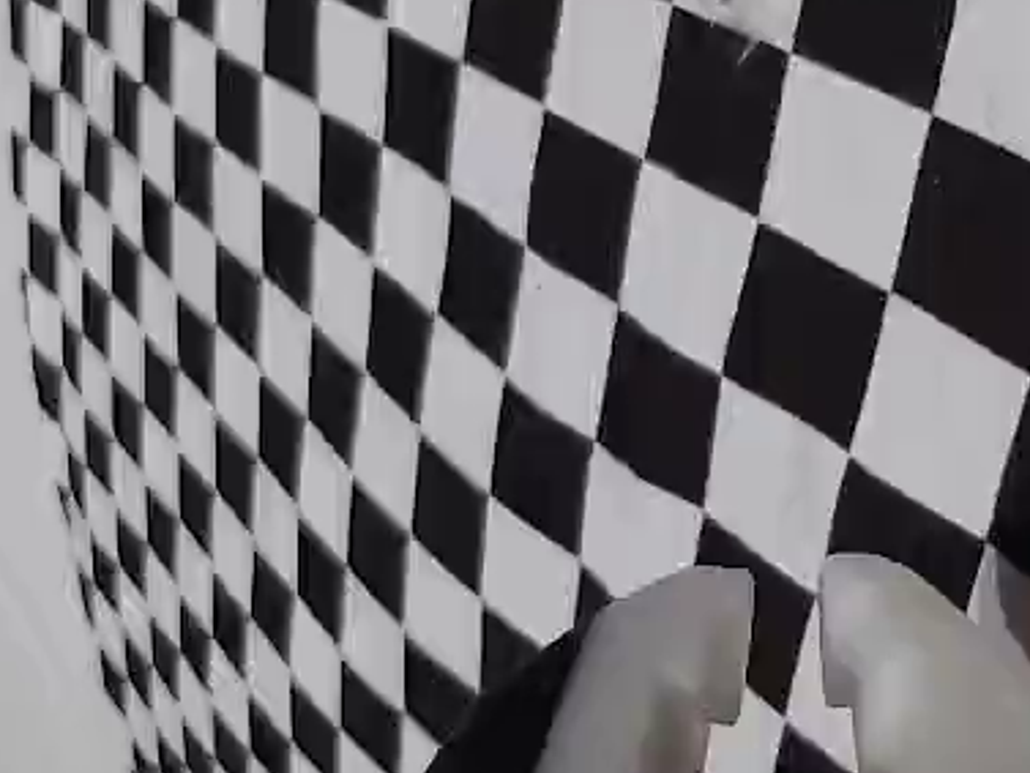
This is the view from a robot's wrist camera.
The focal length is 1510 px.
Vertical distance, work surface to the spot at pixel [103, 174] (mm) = 0
